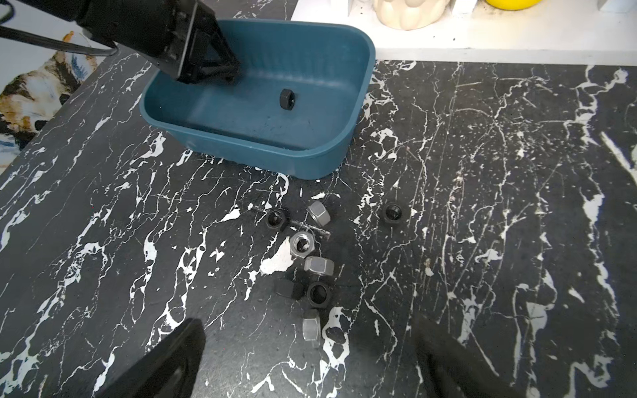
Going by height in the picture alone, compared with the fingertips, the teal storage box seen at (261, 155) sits higher.
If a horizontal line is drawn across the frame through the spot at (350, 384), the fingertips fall above it.
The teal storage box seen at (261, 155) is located 15.4 cm from the end effector's fingertips.
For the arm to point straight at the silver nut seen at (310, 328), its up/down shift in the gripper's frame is 7.4 cm down.
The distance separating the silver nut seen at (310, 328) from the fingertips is 9.1 cm.
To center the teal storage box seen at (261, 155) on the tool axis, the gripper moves 4.7 cm left and 3.0 cm up.
